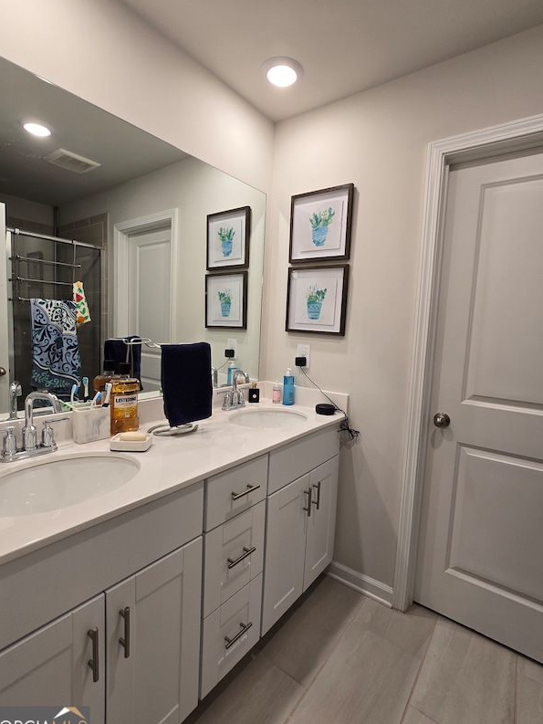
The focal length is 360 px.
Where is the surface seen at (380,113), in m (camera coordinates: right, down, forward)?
(0.49, -1.12, 1.63)

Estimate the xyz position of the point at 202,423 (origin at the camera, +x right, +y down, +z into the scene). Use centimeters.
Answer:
(-30, 26, 157)

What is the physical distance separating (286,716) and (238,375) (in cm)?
133

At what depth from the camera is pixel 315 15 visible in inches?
50.0

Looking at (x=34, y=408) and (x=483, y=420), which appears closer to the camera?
(x=34, y=408)

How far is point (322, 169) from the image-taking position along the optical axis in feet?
5.91

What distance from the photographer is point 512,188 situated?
142 centimetres

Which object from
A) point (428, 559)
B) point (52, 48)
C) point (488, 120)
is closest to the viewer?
point (52, 48)

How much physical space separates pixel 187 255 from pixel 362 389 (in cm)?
104

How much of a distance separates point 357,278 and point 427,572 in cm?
141

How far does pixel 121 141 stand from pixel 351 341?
1264mm

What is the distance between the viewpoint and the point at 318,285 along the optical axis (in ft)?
6.02

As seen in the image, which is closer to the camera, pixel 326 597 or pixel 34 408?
pixel 34 408

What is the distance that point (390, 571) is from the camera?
1.74 meters

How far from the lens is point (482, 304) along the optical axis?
4.93ft

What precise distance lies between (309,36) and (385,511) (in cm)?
202

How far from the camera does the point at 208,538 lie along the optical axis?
1.09 m

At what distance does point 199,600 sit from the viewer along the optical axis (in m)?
1.08

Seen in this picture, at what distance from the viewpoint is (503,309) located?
57.4 inches

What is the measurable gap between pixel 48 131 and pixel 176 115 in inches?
21.2

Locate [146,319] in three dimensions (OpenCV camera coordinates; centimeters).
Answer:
(-52, -18, 150)

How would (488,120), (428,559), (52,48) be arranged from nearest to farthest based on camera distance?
1. (52,48)
2. (488,120)
3. (428,559)

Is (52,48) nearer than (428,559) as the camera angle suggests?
Yes
